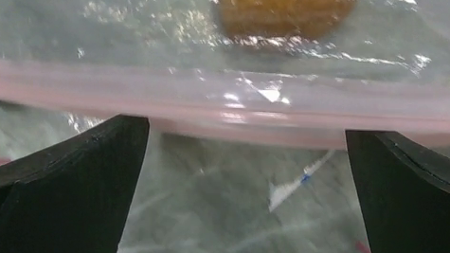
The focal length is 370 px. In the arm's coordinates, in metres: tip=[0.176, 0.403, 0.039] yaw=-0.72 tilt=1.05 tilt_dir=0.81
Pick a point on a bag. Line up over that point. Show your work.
Bag: at (87, 17)
Going straight down, the gripper lands at: (244, 119)
Error right in the image ≈ -0.075 m
Error up in the image ≈ 0.049 m
Image right, in the arm's axes = (cos(yaw), sin(yaw)) = (cos(-0.72), sin(-0.72)) = (0.752, -0.659)
Image up, in the arm's axes = (-sin(yaw), cos(yaw)) = (0.659, 0.752)
Move = error right × image right + error up × image up = -0.075 × (0.752, -0.659) + 0.049 × (0.659, 0.752) = (-0.024, 0.086) m
New position = tip + move = (0.176, 0.403) + (-0.024, 0.086) = (0.152, 0.489) m
Length of the move = √((-0.024)² + 0.086²) = 0.089 m
Lined up before the move (within 0.02 m)? 0.089 ≥ 0.02, so no
